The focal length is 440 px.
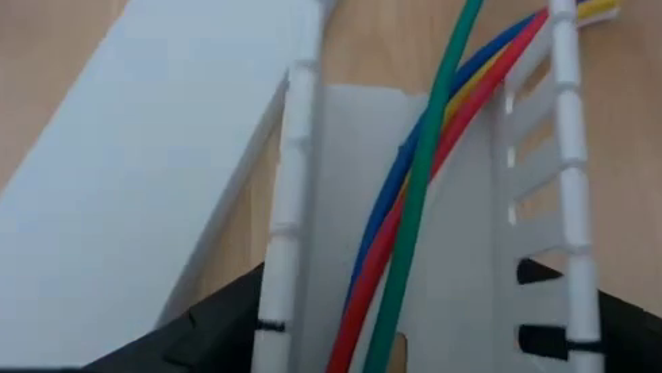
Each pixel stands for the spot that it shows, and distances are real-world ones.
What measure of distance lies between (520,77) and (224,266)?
91 mm

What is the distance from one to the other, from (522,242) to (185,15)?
0.112 m

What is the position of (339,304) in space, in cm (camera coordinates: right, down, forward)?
(0.2, 2.9, 10.8)

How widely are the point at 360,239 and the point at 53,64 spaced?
10.0cm

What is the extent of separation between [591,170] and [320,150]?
0.074 metres

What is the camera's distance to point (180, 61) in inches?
5.00

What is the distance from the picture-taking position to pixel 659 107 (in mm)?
119

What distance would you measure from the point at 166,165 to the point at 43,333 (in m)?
0.049

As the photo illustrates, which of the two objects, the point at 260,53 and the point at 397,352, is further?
the point at 260,53

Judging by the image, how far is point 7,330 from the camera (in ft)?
0.357

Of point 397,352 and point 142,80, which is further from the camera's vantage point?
point 142,80

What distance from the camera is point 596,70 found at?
4.87 inches

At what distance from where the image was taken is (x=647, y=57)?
12.4 centimetres

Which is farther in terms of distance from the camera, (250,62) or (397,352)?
(250,62)

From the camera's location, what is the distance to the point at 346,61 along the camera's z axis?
5.00 inches

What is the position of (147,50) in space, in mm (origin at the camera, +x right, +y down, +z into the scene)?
(-52, -38, 129)

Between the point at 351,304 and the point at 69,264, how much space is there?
0.071m

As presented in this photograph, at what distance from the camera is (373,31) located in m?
0.130

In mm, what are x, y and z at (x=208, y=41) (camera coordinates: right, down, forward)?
(-34, -41, 128)

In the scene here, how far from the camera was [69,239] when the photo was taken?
0.114 metres

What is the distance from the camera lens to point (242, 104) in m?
0.121
